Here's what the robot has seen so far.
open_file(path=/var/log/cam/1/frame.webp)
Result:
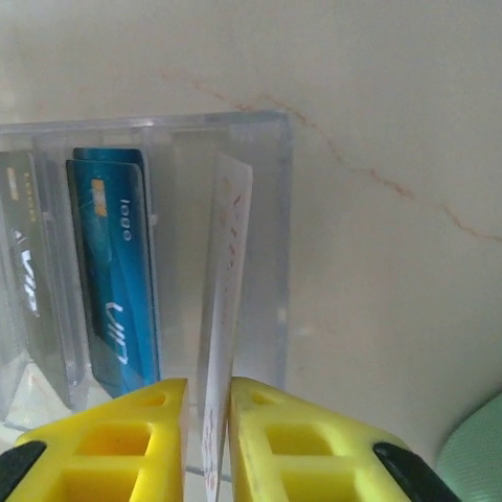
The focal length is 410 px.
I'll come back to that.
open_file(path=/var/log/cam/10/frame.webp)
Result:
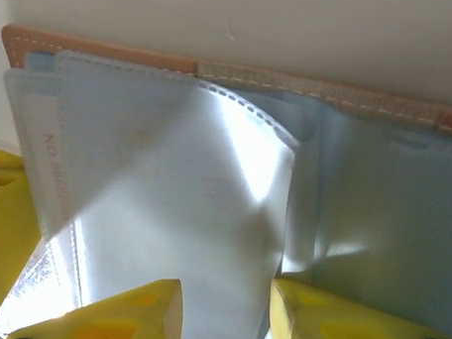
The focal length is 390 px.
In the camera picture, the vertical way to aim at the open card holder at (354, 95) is up.
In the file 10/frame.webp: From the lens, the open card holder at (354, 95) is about 2.6 in away.
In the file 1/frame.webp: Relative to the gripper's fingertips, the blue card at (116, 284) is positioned 1.1 in to the left, 0.3 in up and 1.4 in forward.
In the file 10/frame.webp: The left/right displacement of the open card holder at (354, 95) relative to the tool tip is 0.8 in to the right.
